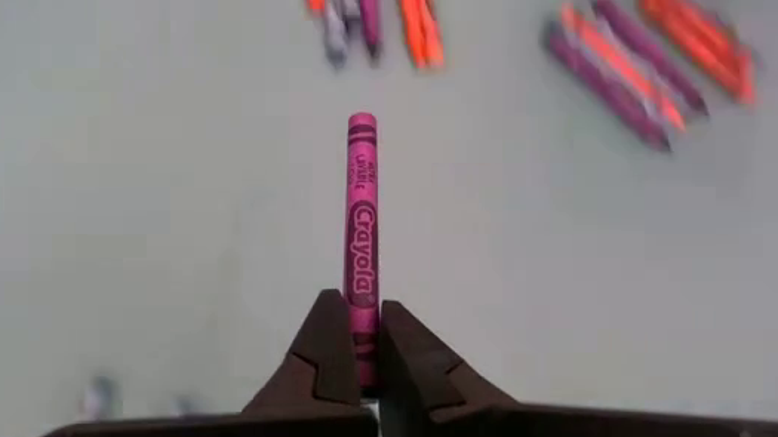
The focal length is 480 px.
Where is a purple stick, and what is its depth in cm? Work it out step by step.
Location: (624, 104)
Edges: (545, 28), (669, 147)
Size in pixels = sqrt((669 - 545)**2 + (147 - 28)**2) = 172 px
True size ~ 9.2 cm
Depth = focal length * true size / size in pixels = 480 * 9.2 / 172 = 25.7 cm
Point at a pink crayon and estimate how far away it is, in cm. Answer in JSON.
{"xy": [360, 285], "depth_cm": 10.0}
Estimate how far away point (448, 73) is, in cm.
24.5
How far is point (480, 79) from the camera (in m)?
0.247
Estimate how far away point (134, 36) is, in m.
0.226
